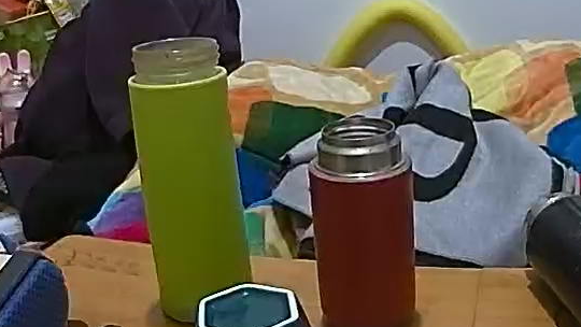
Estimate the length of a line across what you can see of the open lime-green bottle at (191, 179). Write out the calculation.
True size: about 6.2 cm
Endpoints: (140, 186), (237, 173)
Size in pixels = sqrt((237 - 140)^2 + (186 - 173)^2) = 98 px
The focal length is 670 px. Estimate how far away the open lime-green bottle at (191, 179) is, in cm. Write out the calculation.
Depth = focal length * true size / size in pixels = 670 * 6.2 / 98 = 42.4 cm
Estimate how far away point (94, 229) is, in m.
0.738
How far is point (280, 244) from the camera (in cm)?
71.9
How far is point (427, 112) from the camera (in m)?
0.760
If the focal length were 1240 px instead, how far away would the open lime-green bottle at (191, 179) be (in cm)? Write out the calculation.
Depth = focal length * true size / size in pixels = 1240 * 6.2 / 98 = 78.4 cm
